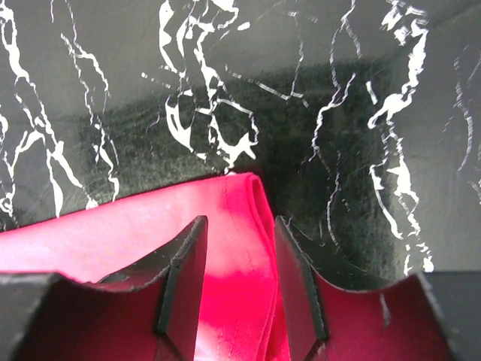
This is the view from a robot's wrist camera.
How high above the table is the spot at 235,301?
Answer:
It's 2 centimeters up.
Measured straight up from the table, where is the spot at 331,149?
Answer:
Its height is 0 centimeters.
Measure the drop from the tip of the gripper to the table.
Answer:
I'd estimate 3 centimeters.
